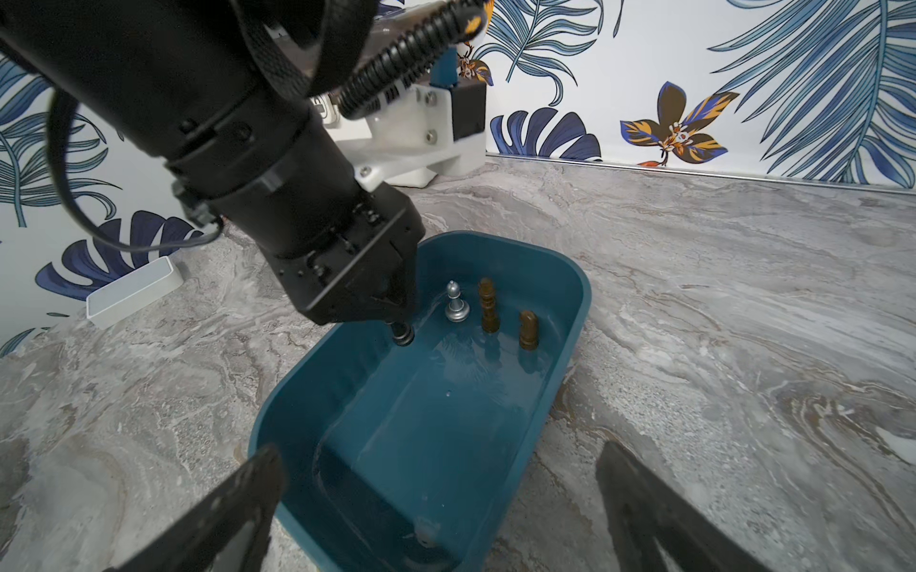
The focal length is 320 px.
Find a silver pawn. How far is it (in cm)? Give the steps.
Location: (459, 308)
Endpoints: (457, 284), (457, 321)
Size in pixels = 321 - 284 = 37 px
Real size: about 3.6 cm
Depth = focal length * real size / size in pixels = 320 * 3.6 / 37 = 31.1 cm
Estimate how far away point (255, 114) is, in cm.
11.1
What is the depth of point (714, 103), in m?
0.414
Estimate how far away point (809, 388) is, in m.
0.229
